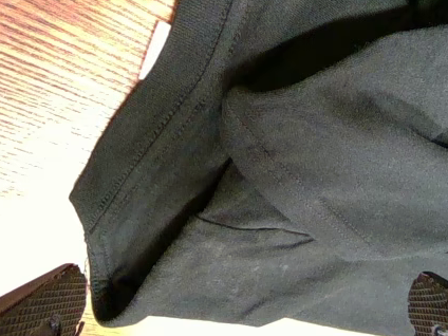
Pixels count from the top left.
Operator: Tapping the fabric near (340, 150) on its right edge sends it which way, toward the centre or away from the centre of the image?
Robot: Toward the centre.
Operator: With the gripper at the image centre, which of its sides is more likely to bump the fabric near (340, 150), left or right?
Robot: Right.
